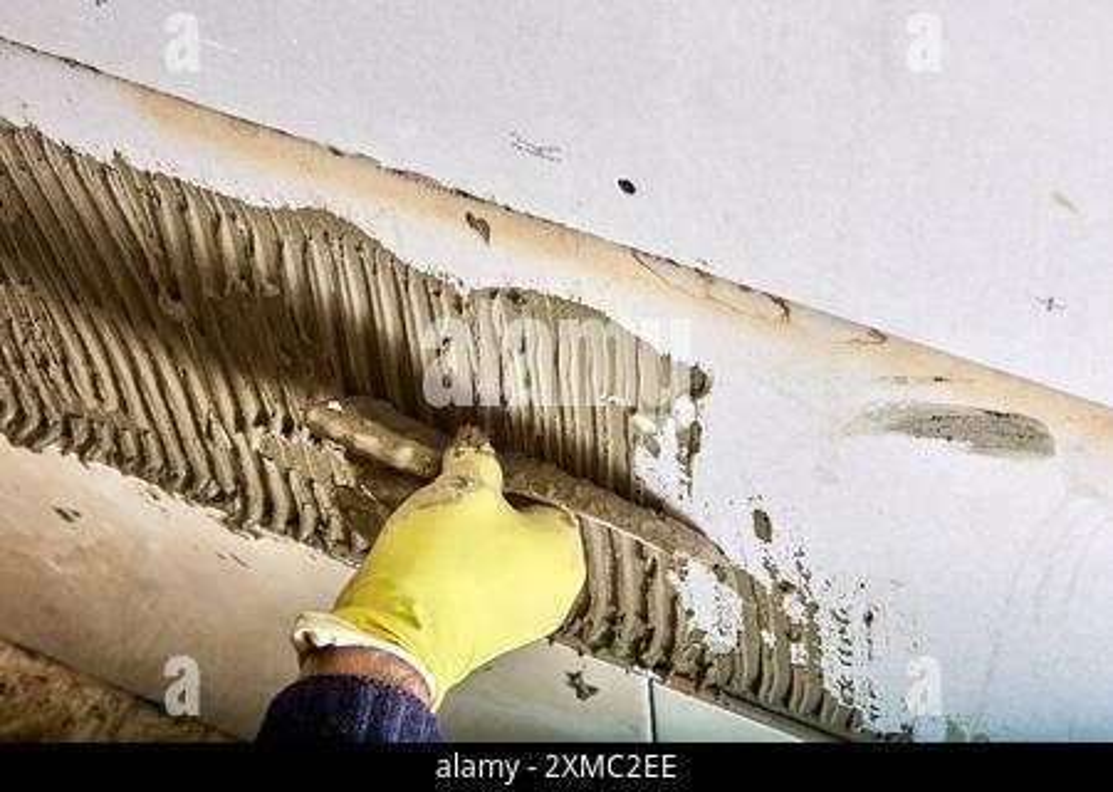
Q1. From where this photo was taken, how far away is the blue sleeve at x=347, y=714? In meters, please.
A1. About 1.035 m.

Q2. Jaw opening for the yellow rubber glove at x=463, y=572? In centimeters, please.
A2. 10.5 cm wide.

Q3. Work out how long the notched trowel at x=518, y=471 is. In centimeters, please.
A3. I'd say 26.4 cm.

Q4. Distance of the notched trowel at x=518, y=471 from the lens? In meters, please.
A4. About 1.170 m from the camera.

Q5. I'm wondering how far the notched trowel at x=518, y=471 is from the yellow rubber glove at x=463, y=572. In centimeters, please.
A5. 7.0 cm or so.

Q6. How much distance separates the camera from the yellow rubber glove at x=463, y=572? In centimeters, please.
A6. Around 114.8 cm.

